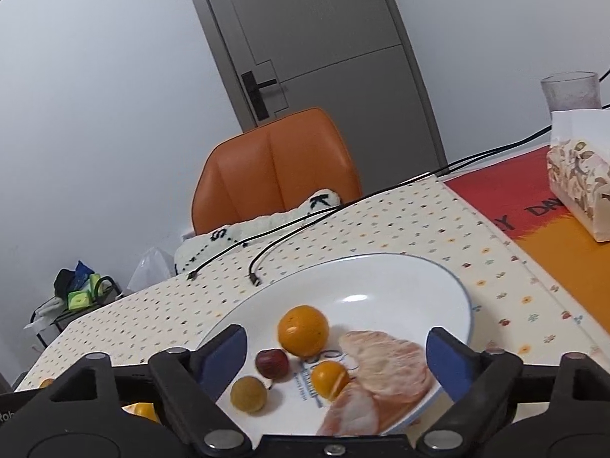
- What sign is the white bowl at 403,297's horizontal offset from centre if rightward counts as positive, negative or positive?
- Positive
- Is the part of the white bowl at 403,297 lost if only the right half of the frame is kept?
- No
